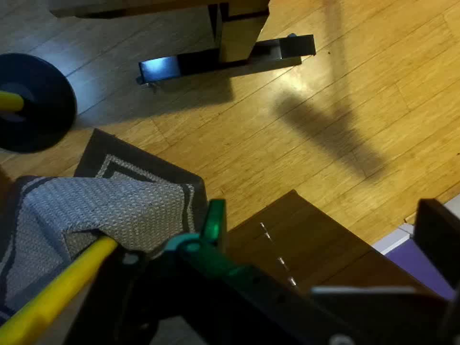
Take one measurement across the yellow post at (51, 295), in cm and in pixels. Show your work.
Actual size: about 6.2 cm
Opposite edges: (45, 288), (63, 308)
Size in pixels = sqrt((63 - 45)^2 + (308 - 288)^2) = 27 px
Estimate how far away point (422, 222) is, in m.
0.153
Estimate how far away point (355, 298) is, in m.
0.096
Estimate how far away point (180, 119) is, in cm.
137.9
